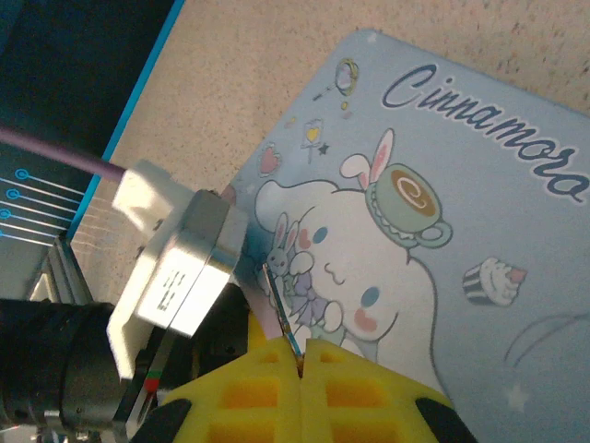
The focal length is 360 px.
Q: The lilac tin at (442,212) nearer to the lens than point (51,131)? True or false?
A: true
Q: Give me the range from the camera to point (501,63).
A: 20.0 centimeters
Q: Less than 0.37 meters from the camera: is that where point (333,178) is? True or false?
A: true
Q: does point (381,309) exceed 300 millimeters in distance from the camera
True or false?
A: false
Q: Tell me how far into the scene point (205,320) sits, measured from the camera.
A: 17.6 centimeters
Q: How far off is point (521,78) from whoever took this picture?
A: 19.0 centimeters
